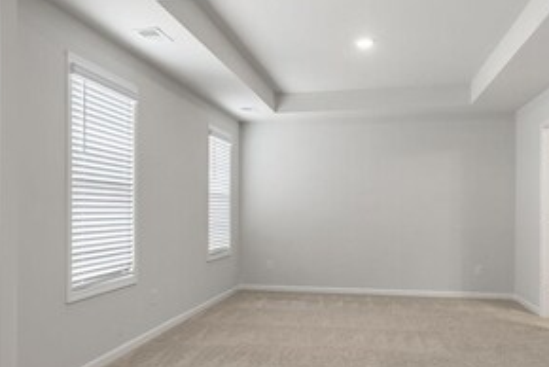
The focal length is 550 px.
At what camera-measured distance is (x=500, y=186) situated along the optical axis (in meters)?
7.73

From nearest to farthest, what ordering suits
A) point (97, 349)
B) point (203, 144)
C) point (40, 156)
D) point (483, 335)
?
point (40, 156), point (97, 349), point (483, 335), point (203, 144)

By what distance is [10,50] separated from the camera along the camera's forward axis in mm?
2956

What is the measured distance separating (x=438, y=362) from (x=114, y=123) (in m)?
3.27

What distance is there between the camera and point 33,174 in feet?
11.3

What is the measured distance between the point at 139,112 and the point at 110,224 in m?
1.09

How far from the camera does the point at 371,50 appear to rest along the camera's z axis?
17.9 feet

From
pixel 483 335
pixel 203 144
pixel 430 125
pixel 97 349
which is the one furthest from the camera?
pixel 430 125

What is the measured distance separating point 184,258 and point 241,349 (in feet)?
5.14

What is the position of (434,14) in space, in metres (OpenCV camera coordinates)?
(1.25, -1.32, 4.46)

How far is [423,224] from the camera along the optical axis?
7.93 m

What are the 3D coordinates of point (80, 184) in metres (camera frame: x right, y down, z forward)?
(-1.43, 0.01, 3.99)

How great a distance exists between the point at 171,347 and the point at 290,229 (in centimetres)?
375

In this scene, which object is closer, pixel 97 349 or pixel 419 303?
pixel 97 349

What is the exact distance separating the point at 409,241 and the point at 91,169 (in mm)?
5145

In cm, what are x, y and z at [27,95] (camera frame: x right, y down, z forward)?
(-153, -54, 338)

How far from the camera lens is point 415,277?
7.93 meters

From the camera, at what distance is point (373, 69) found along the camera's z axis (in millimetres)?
6174

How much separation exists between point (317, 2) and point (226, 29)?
98 cm

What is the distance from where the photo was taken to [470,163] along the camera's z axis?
7.82 metres

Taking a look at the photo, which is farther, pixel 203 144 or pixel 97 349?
pixel 203 144

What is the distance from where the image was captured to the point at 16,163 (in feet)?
9.74

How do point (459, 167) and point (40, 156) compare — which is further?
point (459, 167)
